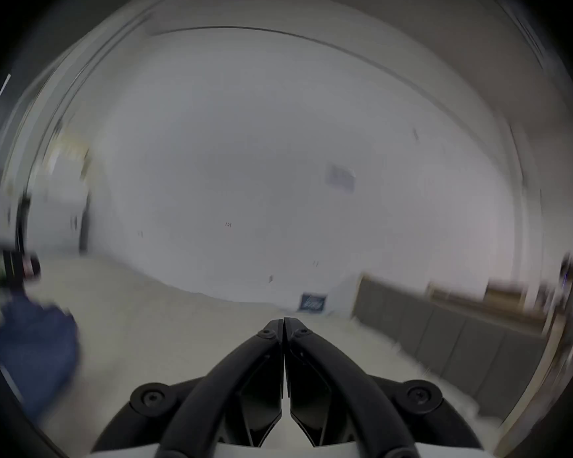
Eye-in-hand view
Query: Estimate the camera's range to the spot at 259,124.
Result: 119.5 centimetres or so.
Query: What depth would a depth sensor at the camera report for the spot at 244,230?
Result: I'd estimate 115.6 centimetres.
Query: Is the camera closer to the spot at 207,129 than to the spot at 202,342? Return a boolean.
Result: False
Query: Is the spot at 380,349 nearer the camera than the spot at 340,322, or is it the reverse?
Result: Should be the spot at 380,349.
